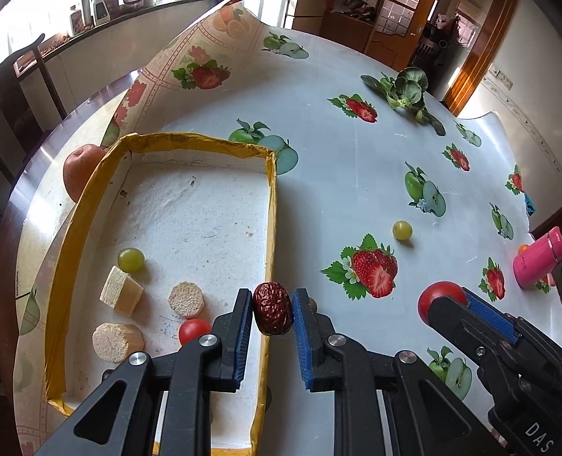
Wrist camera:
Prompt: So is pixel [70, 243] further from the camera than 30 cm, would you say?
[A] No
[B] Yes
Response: A

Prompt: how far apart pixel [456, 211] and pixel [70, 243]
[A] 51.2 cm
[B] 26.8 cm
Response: A

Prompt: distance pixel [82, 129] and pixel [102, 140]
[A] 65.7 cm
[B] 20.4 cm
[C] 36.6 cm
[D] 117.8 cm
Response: B

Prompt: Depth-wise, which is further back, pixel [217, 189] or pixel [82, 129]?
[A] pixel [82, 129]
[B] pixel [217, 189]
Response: A

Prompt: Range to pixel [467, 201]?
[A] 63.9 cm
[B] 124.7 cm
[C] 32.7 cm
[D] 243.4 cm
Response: C

